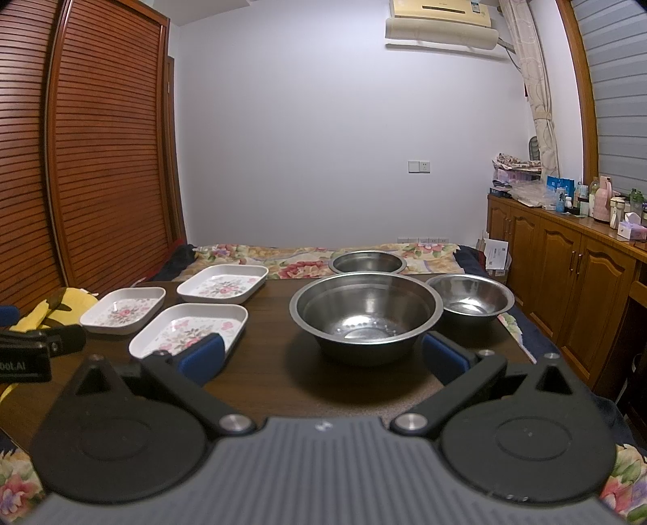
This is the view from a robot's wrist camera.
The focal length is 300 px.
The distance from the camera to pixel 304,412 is 9.8 in.
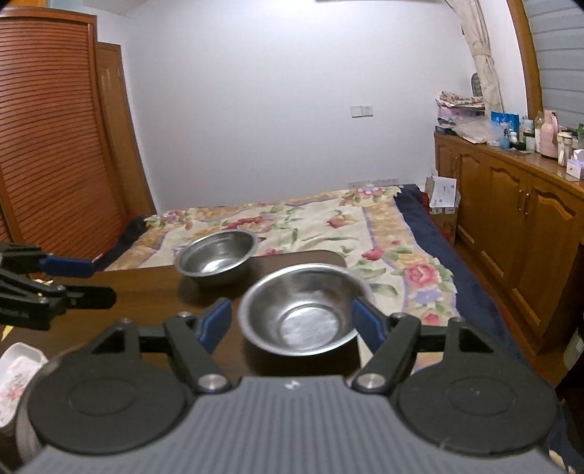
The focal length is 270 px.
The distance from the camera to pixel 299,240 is 41.4 in.
